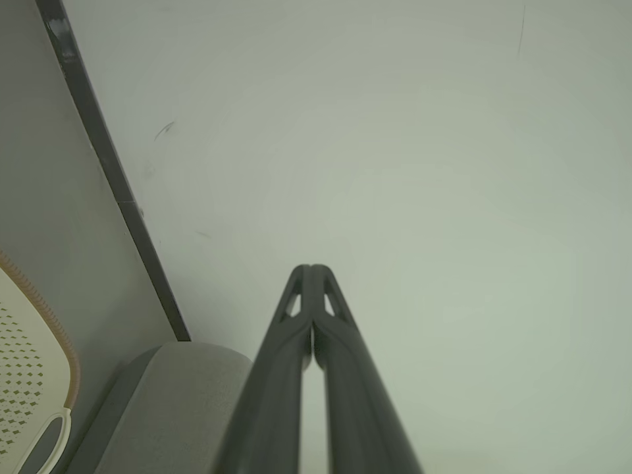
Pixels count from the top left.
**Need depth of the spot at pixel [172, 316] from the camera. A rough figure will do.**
Approximately 90 centimeters.

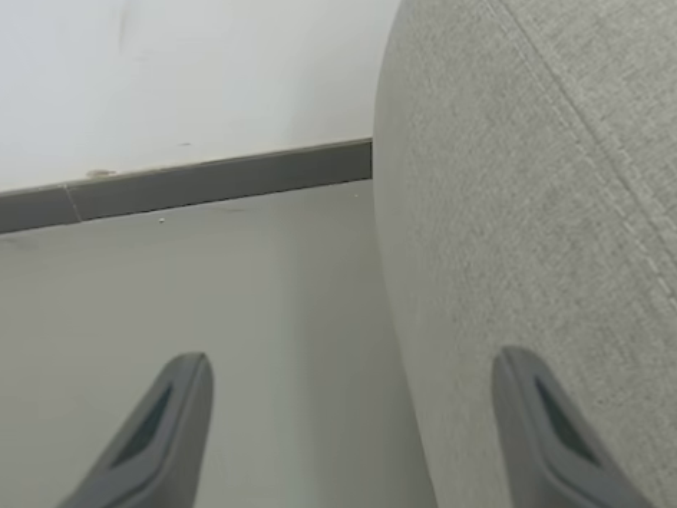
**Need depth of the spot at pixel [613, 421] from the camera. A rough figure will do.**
Approximately 17 centimeters.

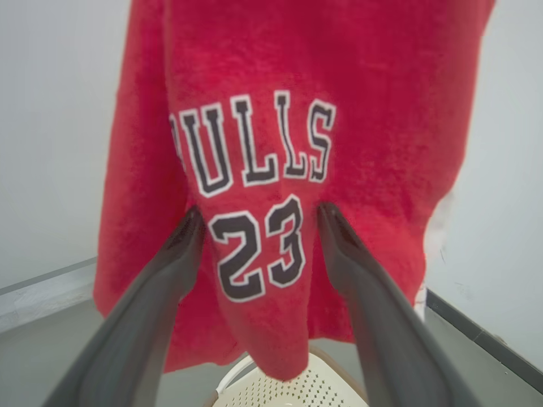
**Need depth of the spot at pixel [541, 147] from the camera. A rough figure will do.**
Approximately 54 centimeters.

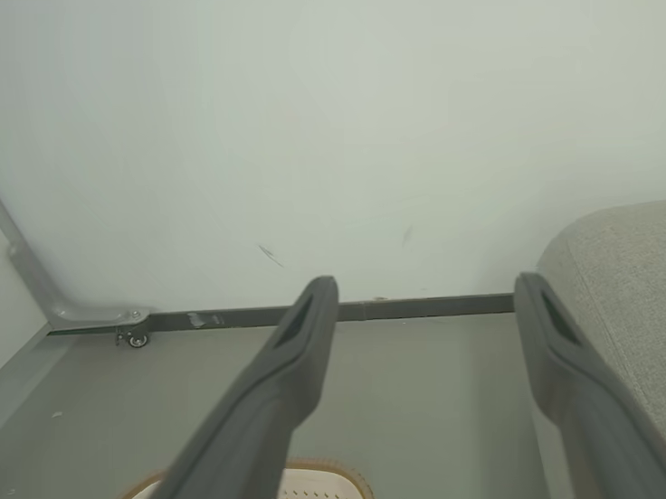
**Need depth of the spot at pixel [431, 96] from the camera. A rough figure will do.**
Approximately 69 centimeters.

